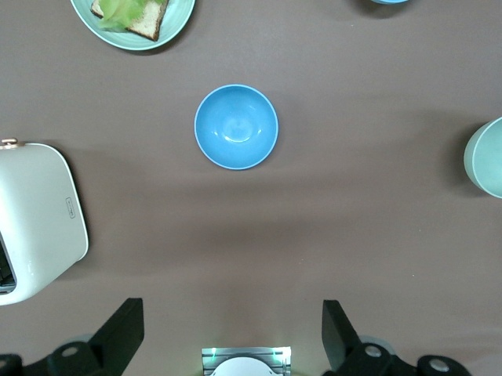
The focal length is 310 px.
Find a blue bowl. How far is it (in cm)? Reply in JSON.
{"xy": [236, 117], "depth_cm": 52.3}
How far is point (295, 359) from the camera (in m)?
0.67
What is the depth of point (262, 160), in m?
0.50
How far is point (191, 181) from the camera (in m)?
0.56
